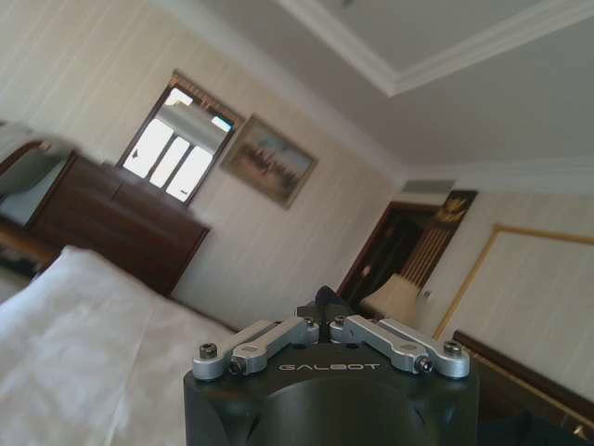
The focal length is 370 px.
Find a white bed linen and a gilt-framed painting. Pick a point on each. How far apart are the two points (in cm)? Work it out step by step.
White bed linen: at (97, 350), depth: about 89.1 cm
Gilt-framed painting: at (263, 158), depth: about 350.9 cm
Difference across the image: about 97.9 cm
Depth difference = 350.9 - 89.1 = 261.8 cm
Straight-line distance = sqrt(difference across the image^2 + depth difference^2) = sqrt(97.9^2 + 261.8^2) = 279.5 cm
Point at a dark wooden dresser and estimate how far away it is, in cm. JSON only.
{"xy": [97, 208], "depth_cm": 271.0}
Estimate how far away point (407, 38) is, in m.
2.317
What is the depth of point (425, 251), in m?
3.041
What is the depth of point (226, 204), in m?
3.463
